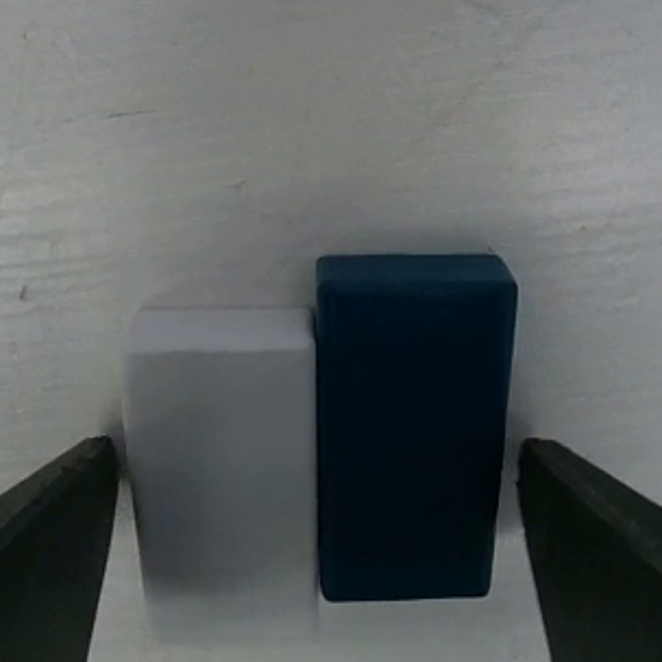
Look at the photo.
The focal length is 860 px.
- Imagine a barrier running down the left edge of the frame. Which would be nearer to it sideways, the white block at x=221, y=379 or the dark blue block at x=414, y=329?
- the white block
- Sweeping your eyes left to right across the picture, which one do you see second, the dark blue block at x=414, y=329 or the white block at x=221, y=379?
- the dark blue block
